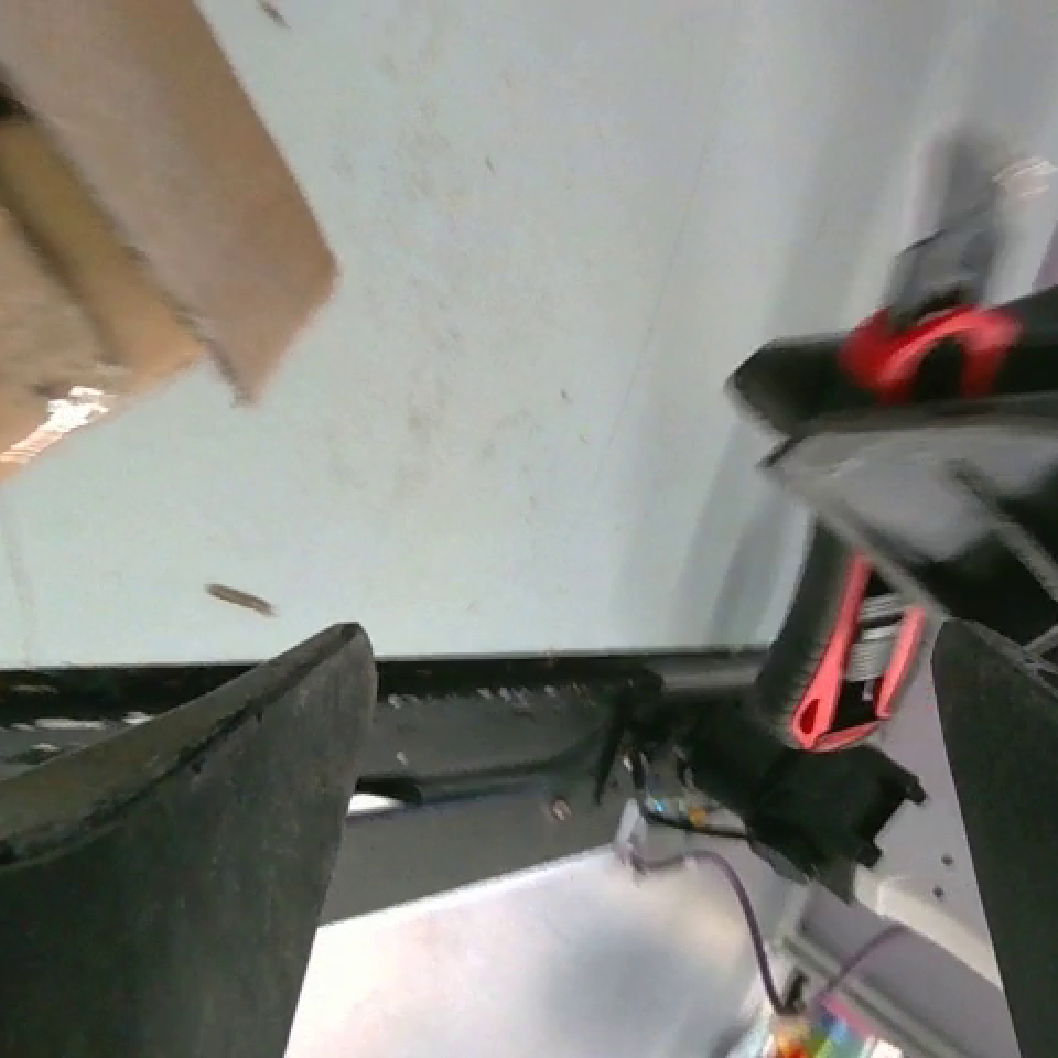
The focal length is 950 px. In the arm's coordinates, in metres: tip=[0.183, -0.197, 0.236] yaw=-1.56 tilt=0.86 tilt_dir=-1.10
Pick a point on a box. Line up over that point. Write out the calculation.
Box: pixel (20, 225)
Spot straight below the gripper: (101, 315)
Offset right in the picture ≈ -0.040 m
Offset up in the picture ≈ 0.053 m
Picture right, in the arm's axes = (cos(yaw), sin(yaw)) = (cos(-1.56), sin(-1.56)) = (0.011, -1.000)
Picture up, in the arm's axes = (-sin(yaw), cos(yaw)) = (1.000, 0.011)
Move = offset right × picture right + offset up × picture up = -0.040 × (0.011, -1.000) + 0.053 × (1.000, 0.011) = (0.053, 0.041) m
Goal = tip + move = (0.183, -0.197) + (0.053, 0.041) = (0.236, -0.156) m
Distance to move = √(0.053² + 0.041²) = 0.067 m
Lined up before moving (within 0.02 m)? 0.067 ≥ 0.02, so no
